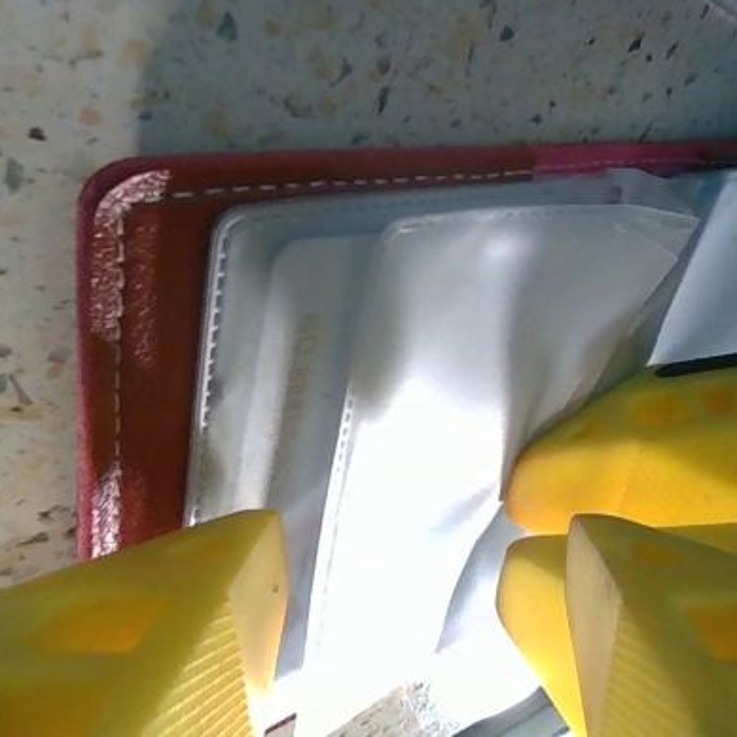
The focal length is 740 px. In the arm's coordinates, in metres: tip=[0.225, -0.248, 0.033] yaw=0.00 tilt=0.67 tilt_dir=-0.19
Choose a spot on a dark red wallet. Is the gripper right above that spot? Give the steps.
Dark red wallet: pixel (137, 359)
Going straight down, the gripper lands at: (356, 475)
Offset right in the picture ≈ -0.024 m
Offset up in the picture ≈ 0.031 m
Picture right, in the arm's axes = (cos(yaw), sin(yaw)) = (cos(0.00), sin(0.00)) = (1.000, 0.000)
Picture up, in the arm's axes = (-sin(yaw), cos(yaw)) = (0.000, 1.000)
Move = offset right × picture right + offset up × picture up = -0.024 × (1.000, 0.000) + 0.031 × (0.000, 1.000) = (-0.024, 0.031) m
Goal = tip + move = (0.225, -0.248) + (-0.024, 0.031) = (0.201, -0.217) m
Distance to move = √((-0.024)² + 0.031²) = 0.039 m
Lined up (within 0.02 m)? 0.039 ≥ 0.02, so no
